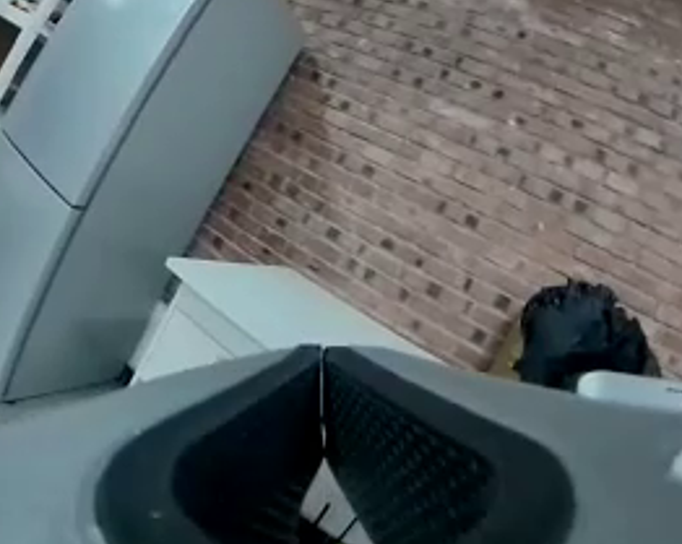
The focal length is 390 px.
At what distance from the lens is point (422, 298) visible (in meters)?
1.20

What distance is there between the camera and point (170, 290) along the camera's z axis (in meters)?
1.41

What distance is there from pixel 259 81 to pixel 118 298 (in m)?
0.83

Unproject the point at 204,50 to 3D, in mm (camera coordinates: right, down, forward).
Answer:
(-360, -561, 869)

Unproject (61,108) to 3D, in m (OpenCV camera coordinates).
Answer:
(-0.741, -0.390, 0.825)

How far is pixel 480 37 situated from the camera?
44.88 inches

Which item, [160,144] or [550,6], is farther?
[550,6]

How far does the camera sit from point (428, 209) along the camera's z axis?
1.20 m

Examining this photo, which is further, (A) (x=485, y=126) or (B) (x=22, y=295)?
(A) (x=485, y=126)

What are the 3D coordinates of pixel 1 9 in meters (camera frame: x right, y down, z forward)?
(-1.232, -0.851, 0.898)

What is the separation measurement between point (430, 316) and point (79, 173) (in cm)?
102.9

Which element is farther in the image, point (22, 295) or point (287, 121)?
point (287, 121)

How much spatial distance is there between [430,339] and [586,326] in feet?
3.15

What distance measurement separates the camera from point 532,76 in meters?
1.10

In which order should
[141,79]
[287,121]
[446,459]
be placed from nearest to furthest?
[446,459]
[141,79]
[287,121]

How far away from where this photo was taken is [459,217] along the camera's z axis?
1.17 m

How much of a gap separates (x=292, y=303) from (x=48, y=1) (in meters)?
1.16

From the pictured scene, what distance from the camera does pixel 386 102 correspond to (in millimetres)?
1228

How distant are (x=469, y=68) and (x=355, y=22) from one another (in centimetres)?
47.3

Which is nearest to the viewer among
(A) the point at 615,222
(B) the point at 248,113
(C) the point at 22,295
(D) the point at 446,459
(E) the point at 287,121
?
(D) the point at 446,459

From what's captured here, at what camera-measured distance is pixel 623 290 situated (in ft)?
3.46

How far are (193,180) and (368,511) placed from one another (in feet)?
3.94

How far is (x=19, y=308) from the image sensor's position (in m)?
0.85
